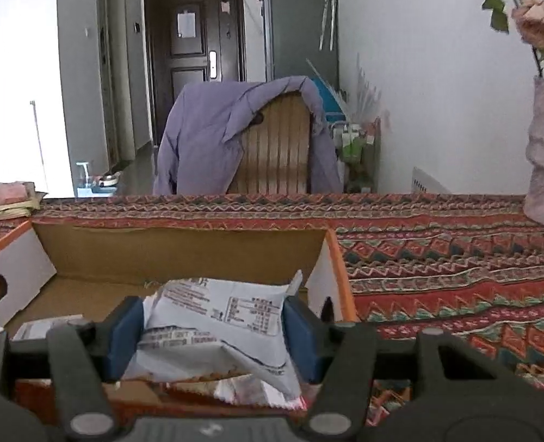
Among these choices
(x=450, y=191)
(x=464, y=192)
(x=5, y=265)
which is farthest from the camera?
(x=450, y=191)

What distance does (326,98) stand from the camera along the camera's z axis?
2.356 metres

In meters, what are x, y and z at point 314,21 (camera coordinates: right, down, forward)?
(0.361, -1.506, 2.811)

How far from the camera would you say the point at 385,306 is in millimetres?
390

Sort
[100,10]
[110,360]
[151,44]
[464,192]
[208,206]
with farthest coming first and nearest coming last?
[151,44] → [100,10] → [464,192] → [208,206] → [110,360]

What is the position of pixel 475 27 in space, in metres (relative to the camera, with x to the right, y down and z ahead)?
(0.610, -0.543, 0.971)

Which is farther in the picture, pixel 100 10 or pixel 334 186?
pixel 100 10

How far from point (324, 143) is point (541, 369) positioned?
102.0 centimetres

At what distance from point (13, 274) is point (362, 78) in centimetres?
231.0

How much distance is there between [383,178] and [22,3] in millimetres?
2655

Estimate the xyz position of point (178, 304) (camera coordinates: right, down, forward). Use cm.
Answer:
(-3.2, 2.9, 13.7)

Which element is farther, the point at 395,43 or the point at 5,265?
the point at 395,43

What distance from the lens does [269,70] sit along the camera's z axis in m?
2.979

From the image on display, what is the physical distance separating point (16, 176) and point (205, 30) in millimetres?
2859

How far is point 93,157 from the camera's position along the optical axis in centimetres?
310.5

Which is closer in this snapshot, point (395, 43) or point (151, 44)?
point (395, 43)

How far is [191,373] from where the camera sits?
12.0cm

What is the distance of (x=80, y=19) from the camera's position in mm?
2624

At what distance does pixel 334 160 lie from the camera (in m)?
1.244

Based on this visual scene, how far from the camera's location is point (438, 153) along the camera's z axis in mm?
1345

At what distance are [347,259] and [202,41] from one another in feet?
14.995

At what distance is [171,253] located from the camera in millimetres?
402

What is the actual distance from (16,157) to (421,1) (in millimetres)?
2805
